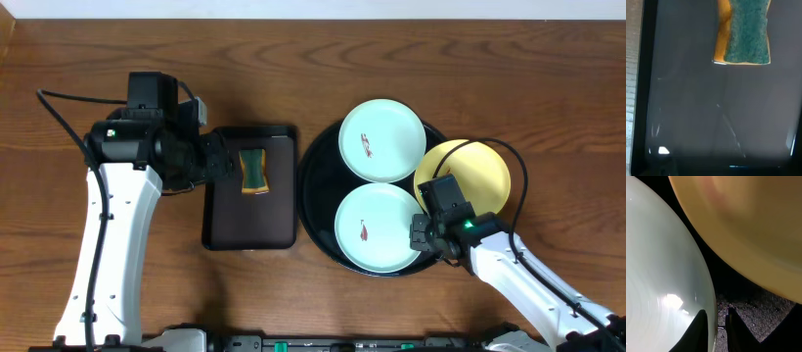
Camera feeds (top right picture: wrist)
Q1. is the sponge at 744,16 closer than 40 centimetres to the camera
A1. yes

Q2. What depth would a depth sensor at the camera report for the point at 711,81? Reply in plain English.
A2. The point at 711,81 appears at a camera distance of 28.3 centimetres.

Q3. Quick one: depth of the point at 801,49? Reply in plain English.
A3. The distance from the camera to the point at 801,49 is 28.6 centimetres.

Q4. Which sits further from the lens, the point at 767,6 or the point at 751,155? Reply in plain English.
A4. Between the point at 751,155 and the point at 767,6, the more distant from the lens is the point at 751,155.

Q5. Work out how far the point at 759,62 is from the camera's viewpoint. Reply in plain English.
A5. From where the picture was taken, the point at 759,62 is about 25.6 centimetres away.

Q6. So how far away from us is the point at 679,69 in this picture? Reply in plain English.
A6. The camera is separated from the point at 679,69 by 27.5 centimetres.

